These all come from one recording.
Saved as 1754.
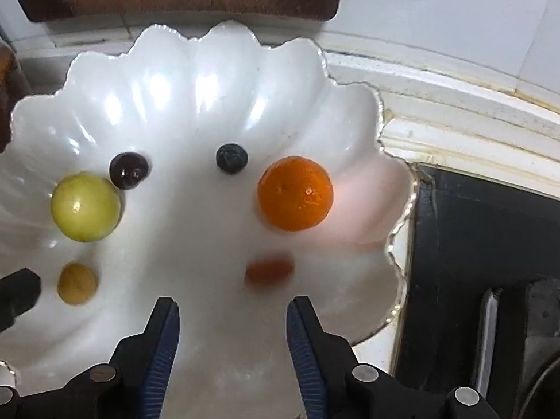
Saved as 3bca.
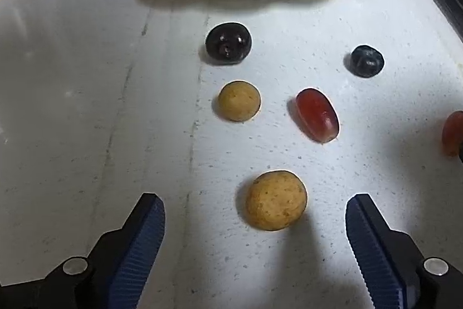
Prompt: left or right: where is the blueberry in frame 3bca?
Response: Right

